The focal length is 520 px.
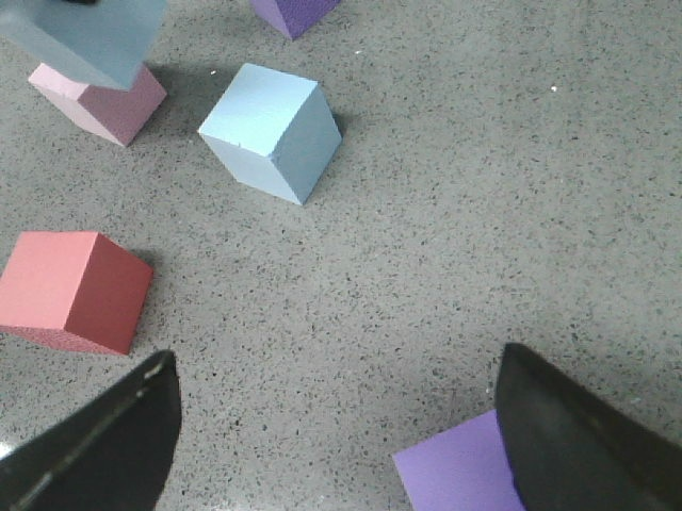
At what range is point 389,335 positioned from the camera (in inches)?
12.16

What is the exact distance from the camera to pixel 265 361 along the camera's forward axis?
32.2 centimetres

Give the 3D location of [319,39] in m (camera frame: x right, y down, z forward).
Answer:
(-0.015, -0.166, 0.431)

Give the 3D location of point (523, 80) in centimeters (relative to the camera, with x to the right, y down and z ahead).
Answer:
(12.8, -11.2, 36.2)

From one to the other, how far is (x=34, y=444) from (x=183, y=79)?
420 mm

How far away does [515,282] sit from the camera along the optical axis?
0.996 ft

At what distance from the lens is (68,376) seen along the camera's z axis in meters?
0.353

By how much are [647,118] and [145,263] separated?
1.107 feet

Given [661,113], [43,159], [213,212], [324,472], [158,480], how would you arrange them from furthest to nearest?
[43,159] > [213,212] > [661,113] > [324,472] > [158,480]

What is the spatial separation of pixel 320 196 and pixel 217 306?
0.332 feet

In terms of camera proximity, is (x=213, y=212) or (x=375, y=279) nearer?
(x=375, y=279)

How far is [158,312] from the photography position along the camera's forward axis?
1.169ft

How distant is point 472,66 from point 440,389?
0.752 ft

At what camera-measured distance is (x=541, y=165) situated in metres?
0.331

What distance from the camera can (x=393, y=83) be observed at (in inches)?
15.38

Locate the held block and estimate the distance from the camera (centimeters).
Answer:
(91, 32), 29.4 centimeters

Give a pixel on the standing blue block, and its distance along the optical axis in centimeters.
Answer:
[272,130], 31.7 centimeters

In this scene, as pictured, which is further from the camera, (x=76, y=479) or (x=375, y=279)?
(x=375, y=279)

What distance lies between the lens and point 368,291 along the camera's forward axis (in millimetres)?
324
